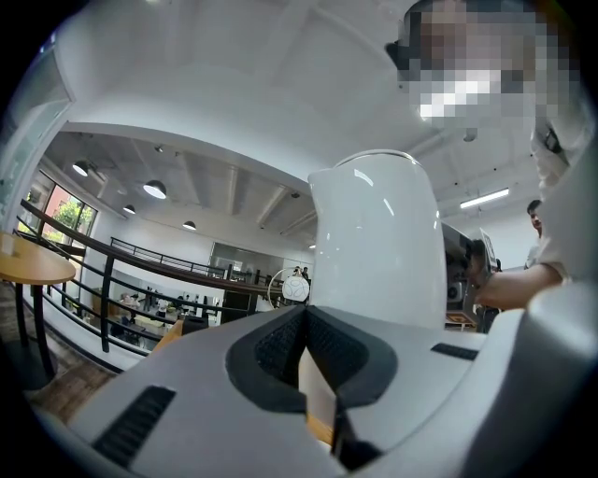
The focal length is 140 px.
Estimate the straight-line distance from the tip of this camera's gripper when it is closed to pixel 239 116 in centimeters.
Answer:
207.2

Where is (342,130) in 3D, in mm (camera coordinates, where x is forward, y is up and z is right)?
(2145, 1957, 769)

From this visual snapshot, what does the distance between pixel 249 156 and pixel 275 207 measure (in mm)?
3867

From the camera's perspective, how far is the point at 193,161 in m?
3.075

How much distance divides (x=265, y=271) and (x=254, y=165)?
576.7 cm

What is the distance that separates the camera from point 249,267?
6.152 metres

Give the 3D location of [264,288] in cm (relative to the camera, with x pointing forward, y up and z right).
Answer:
(112.1, -43.0, -29.4)

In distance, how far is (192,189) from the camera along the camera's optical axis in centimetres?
421.2

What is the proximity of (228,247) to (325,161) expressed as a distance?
5.560 m

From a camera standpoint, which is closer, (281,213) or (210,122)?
(210,122)

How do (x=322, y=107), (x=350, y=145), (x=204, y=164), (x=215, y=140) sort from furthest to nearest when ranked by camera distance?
(x=204, y=164), (x=350, y=145), (x=322, y=107), (x=215, y=140)

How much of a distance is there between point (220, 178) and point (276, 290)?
4177mm

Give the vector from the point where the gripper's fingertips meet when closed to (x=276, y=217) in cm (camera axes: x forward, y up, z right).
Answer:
(576.1, 88.4, -102.0)

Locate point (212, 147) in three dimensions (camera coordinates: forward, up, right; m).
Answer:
(1.124, 0.900, -0.866)

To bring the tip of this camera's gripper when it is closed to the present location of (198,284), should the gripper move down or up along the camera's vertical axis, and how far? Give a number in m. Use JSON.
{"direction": "down", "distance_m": 0.293}

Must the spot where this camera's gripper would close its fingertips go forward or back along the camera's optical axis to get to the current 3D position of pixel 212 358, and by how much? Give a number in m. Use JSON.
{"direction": "back", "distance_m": 0.068}

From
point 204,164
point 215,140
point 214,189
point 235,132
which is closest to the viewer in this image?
point 215,140

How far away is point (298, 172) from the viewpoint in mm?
1533

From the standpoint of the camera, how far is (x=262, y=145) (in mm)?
1375

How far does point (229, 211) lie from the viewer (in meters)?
5.746

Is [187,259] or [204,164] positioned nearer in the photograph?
[204,164]

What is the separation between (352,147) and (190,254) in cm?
664.0

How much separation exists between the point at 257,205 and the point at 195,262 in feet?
11.675

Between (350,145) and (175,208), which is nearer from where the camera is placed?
(350,145)

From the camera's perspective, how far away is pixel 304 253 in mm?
7215

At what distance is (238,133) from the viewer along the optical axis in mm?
1257

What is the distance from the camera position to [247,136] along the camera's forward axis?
1.304 m
